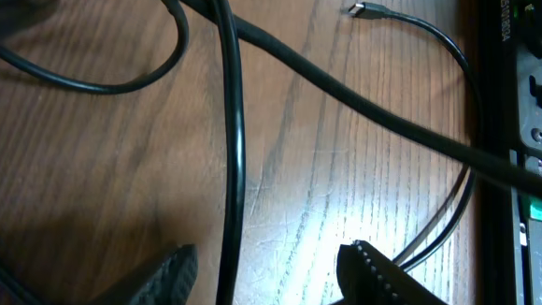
Which is at less depth: the point at 355,150 or the point at 79,44? -> the point at 79,44
How far off is the small plug at 358,9 from whoever took this picture? -> 8.2 in
What's the z-distance of the point at 21,298 from the camera? -> 4.7 in
Out of the point at 485,19 and the point at 83,205, which is closer in? -> the point at 83,205
Now determine: the point at 140,244 or the point at 304,186, which is farther from the camera? -> the point at 304,186
What distance separates the small plug at 358,9 from the point at 304,186? -> 5.2 in
